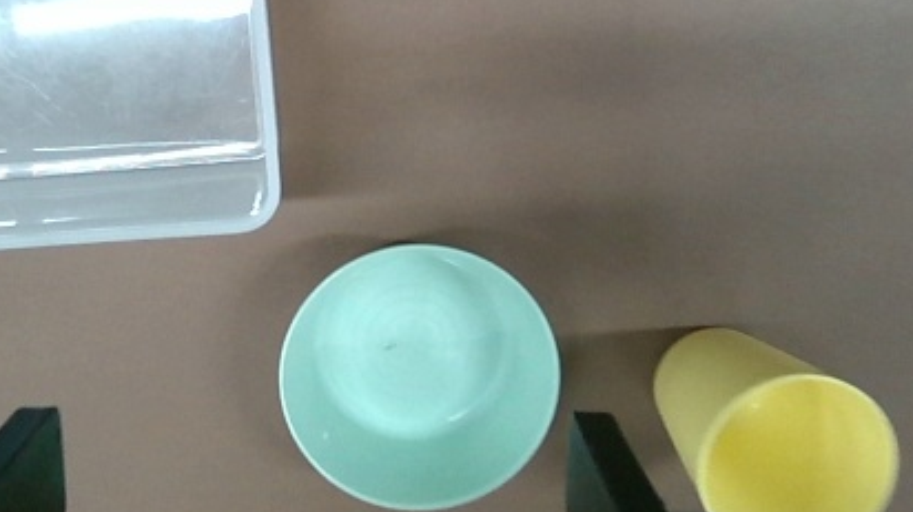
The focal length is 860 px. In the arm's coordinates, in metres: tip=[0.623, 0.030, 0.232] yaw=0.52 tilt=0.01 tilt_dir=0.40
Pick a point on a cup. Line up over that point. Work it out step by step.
Cup: at (787, 448)
Spot straight below the gripper: (341, 225)
Error right in the image ~ 0.199 m
Error up in the image ~ -0.100 m
Image right, in the arm's axes = (cos(yaw), sin(yaw)) = (cos(0.52), sin(0.52)) = (0.868, 0.497)
Image up, in the arm's axes = (-sin(yaw), cos(yaw)) = (-0.497, 0.868)
Move = error right * image right + error up * image up = 0.199 * (0.868, 0.497) + (-0.100) * (-0.497, 0.868) = (0.222, 0.012) m
Target = tip + move = (0.623, 0.030) + (0.222, 0.012) = (0.845, 0.042) m
Length of the move = sqrt(0.222**2 + 0.012**2) = 0.222 m
Already lined up (within 0.02 m)? 0.222 >= 0.02, so no
